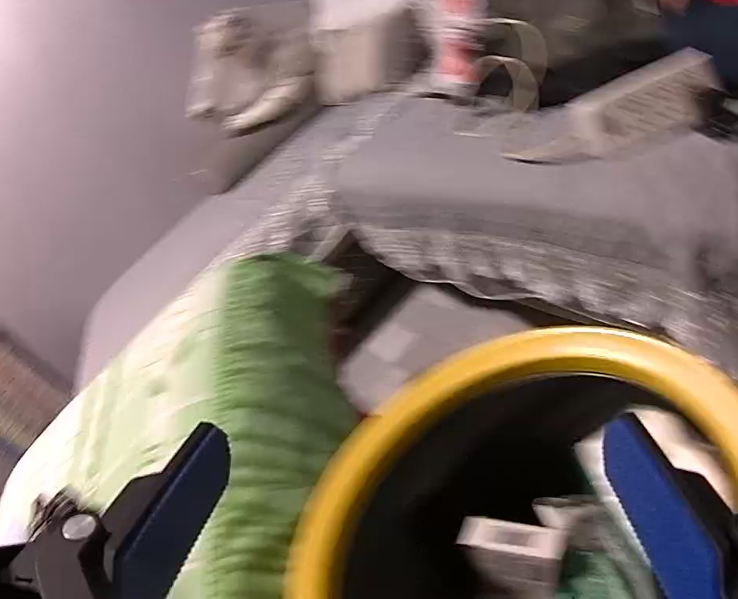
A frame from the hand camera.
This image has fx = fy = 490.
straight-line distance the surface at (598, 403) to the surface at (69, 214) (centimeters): 210.9
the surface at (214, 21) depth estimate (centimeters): 158.6
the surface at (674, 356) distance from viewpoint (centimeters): 21.0
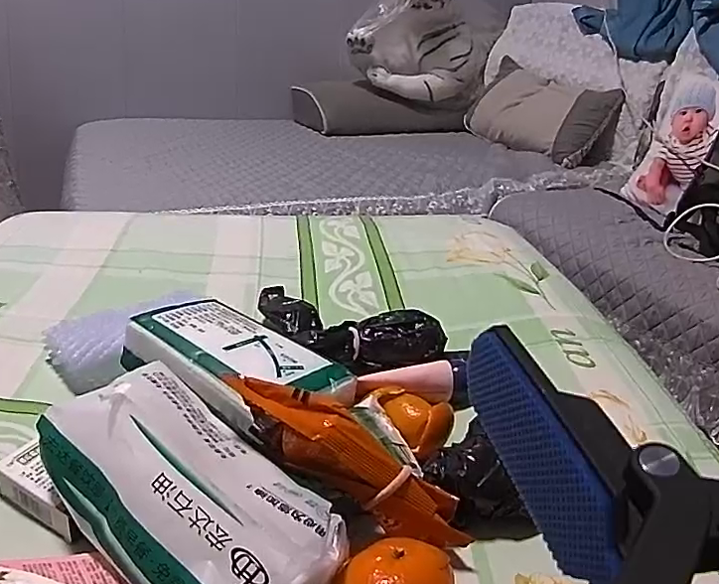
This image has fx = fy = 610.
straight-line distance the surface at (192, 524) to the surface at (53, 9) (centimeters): 193.9
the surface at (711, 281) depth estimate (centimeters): 99.4
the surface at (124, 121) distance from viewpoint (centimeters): 191.5
